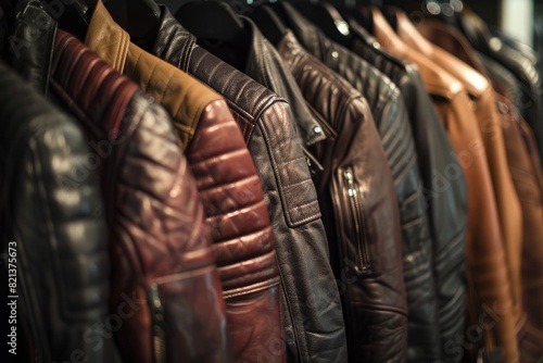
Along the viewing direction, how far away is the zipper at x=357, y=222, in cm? Somewhere near 150.6 centimeters.
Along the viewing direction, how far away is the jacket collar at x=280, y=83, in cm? Somewhere near 148.9 centimeters.
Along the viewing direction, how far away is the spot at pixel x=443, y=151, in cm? Somewhere near 163.7 centimeters.
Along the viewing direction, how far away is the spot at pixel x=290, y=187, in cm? Somewhere near 140.6 centimeters.
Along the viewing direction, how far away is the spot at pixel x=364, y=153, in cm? Somewhere near 150.6 centimeters.
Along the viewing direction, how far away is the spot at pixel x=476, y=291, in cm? Somewhere near 171.6 centimeters.
